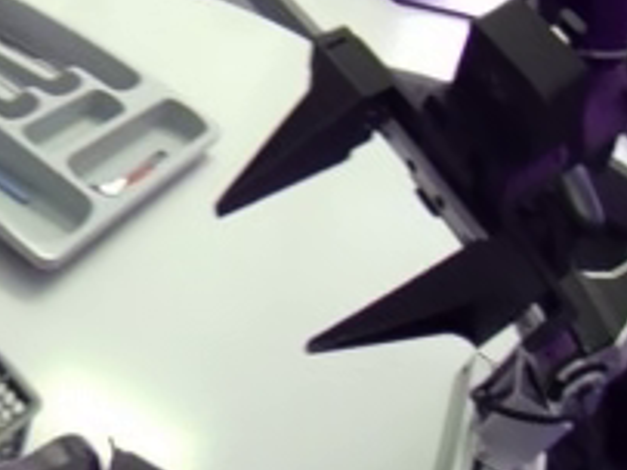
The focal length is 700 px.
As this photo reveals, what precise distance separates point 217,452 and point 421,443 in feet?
0.602

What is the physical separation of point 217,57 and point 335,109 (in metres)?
0.657

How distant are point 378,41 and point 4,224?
2.816 feet

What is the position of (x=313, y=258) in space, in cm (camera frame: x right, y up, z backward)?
(0.0, -2.2, -67.2)

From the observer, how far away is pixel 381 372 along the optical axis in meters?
0.600

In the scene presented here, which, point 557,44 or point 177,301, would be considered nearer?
point 557,44

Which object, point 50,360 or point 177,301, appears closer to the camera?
point 50,360

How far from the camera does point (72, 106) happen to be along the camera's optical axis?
0.630 metres

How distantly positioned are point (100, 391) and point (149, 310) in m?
0.091

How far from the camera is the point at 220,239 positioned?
0.634m

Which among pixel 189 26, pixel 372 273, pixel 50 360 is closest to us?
pixel 50 360

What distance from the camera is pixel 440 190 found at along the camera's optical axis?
0.292m

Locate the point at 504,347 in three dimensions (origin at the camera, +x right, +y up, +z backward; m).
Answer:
(0.202, -0.111, -0.701)

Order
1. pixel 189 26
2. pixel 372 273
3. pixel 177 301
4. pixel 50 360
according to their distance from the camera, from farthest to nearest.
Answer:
pixel 189 26 > pixel 372 273 > pixel 177 301 > pixel 50 360

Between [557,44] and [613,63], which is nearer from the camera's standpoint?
[557,44]

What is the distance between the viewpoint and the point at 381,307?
0.262 m

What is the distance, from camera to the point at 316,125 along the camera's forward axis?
11.10 inches

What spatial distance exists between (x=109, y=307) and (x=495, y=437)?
0.319m

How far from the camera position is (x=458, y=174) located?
0.279 m

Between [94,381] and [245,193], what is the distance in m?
0.254

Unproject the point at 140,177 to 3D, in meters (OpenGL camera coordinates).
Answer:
(-0.162, 0.055, -0.648)

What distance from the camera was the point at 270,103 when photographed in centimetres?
86.3

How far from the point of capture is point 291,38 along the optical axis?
104.8 cm
